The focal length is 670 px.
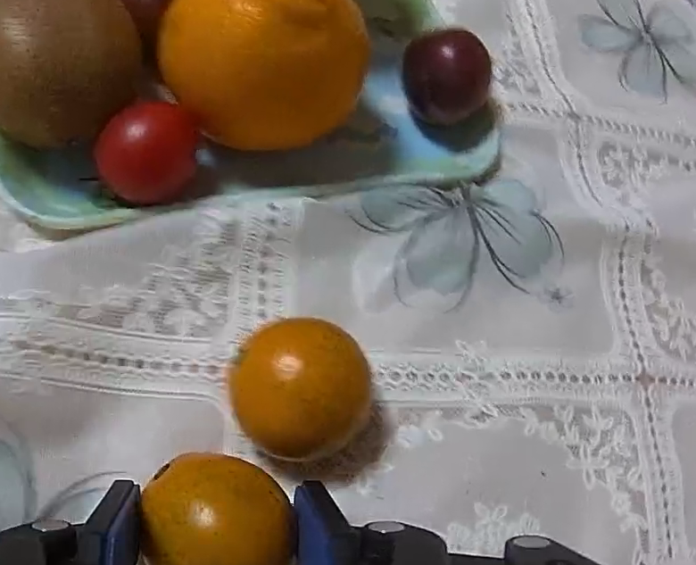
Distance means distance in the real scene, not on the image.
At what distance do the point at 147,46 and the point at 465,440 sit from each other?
16.5 cm

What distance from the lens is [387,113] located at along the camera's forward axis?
0.260 metres

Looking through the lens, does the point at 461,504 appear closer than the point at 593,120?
Yes

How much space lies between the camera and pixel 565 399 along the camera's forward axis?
0.208m

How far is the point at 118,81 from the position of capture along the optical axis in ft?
0.641

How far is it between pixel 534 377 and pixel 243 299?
97 mm

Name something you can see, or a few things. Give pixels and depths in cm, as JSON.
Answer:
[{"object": "pale green plate", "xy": [443, 152], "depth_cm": 25.7}, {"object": "small orange fruit", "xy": [217, 531], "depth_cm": 12.9}, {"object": "dark plum", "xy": [446, 77], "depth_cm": 24.2}, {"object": "kiwi", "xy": [57, 62], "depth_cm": 18.4}]

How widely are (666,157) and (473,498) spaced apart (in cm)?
19.1

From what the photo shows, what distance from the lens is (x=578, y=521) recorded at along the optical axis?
0.618 feet

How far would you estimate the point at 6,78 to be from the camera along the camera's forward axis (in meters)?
0.181

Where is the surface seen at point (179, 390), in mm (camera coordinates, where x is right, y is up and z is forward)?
(-48, -31, 183)

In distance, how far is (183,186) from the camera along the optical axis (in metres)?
0.205

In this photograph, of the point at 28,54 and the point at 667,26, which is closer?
the point at 28,54

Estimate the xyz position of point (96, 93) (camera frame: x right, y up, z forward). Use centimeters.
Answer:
(-7.6, 6.1, 19.1)

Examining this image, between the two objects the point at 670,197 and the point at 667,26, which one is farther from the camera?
the point at 667,26

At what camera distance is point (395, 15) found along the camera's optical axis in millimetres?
287

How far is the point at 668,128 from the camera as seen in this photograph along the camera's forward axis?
0.292 meters

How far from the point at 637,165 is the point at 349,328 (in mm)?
161
